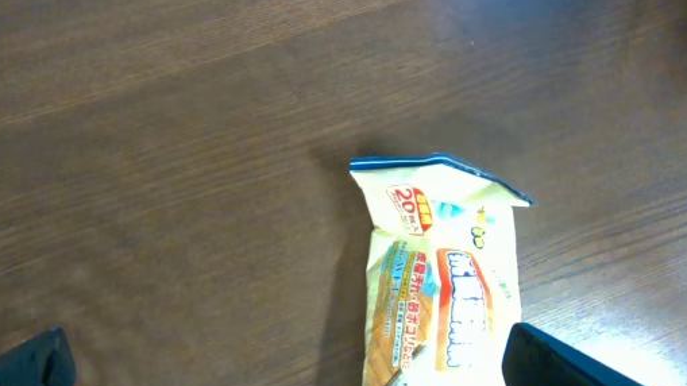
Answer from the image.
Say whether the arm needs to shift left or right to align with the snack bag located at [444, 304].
right
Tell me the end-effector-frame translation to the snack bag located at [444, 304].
right by 103 mm, down by 123 mm, forward by 161 mm
